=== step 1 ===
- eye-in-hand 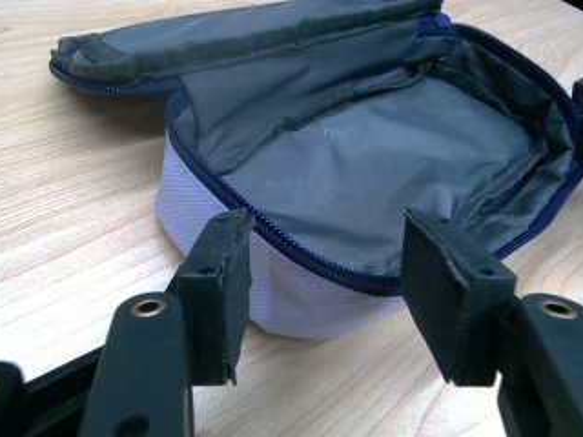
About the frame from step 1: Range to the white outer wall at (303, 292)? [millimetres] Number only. 97
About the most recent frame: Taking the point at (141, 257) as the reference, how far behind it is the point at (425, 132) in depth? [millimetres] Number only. 61
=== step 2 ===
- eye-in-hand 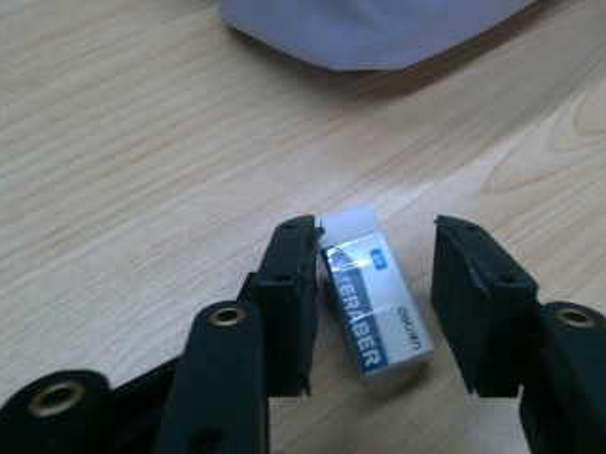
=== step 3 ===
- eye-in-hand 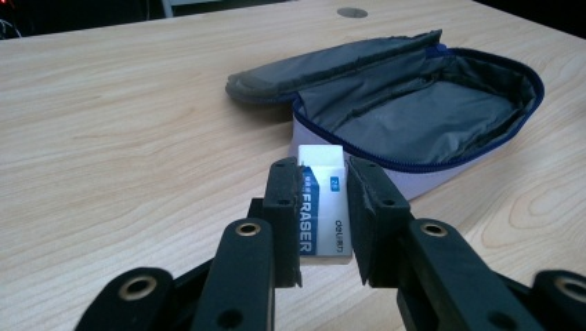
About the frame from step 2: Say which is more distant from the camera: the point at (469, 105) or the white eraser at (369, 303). point at (469, 105)
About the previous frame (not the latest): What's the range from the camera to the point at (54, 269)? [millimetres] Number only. 119
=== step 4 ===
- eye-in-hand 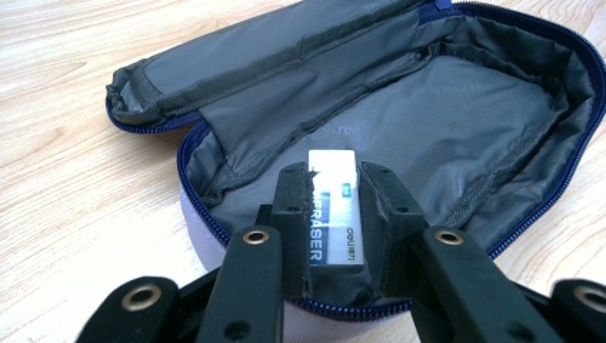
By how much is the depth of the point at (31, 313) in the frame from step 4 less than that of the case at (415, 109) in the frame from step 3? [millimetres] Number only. 147
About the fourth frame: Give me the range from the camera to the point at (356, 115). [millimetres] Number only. 185
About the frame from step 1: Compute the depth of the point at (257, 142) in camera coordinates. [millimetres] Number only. 189
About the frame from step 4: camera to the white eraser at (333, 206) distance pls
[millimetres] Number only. 108
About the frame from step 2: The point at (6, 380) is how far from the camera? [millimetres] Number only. 105
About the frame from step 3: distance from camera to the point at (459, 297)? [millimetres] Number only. 51
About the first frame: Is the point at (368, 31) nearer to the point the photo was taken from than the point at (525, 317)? No.
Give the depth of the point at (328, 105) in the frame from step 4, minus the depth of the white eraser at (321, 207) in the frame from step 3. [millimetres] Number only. 80
